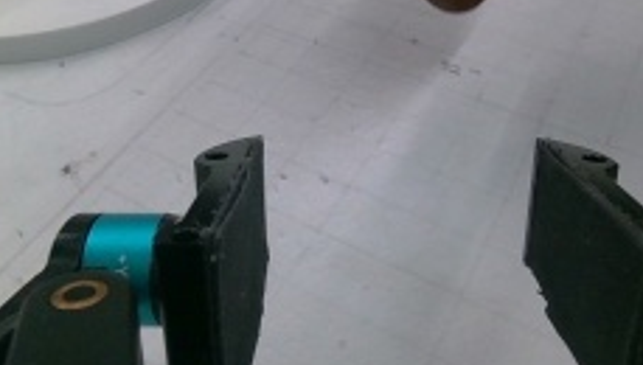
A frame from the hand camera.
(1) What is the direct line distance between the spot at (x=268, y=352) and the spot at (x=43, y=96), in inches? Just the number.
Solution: 5.5
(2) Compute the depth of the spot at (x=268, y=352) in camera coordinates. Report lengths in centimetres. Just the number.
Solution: 17.0
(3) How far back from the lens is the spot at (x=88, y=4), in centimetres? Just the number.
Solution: 25.4
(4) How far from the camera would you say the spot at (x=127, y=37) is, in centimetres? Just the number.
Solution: 25.6
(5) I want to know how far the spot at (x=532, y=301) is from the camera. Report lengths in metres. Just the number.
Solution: 0.175
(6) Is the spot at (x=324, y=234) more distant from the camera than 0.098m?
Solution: Yes.
